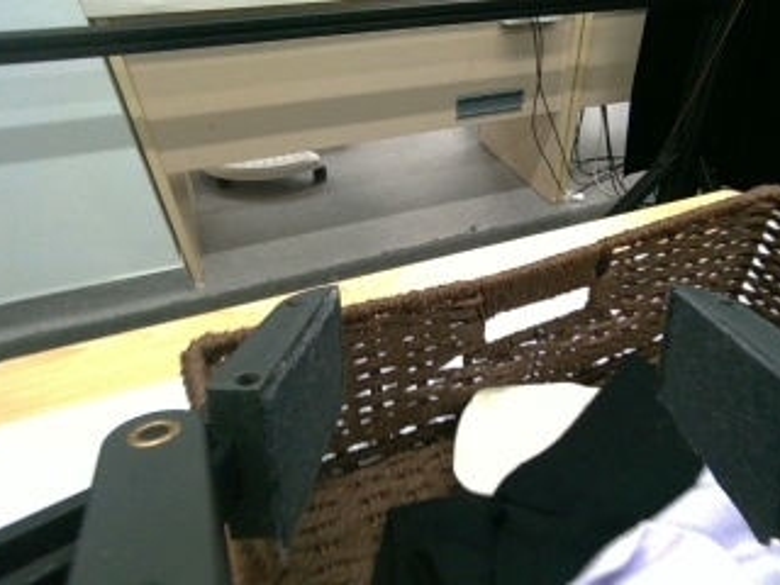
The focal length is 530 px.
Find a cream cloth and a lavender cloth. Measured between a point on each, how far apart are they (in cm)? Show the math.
Cream cloth: pixel (517, 427), depth ≈ 31.1 cm
Lavender cloth: pixel (686, 537), depth ≈ 23.6 cm
Gap in the image plane ≈ 7.3 cm
Depth gap = 31.1 − 23.6 = 7.5 cm
Straight-line distance = √(gap in the image plane² + depth gap²) = √(7.3² + 7.5²) = 10.5 cm
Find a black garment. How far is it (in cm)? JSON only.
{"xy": [591, 476], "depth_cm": 28.8}
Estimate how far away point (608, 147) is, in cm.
188.7
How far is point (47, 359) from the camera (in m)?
0.411
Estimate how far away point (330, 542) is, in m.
0.281
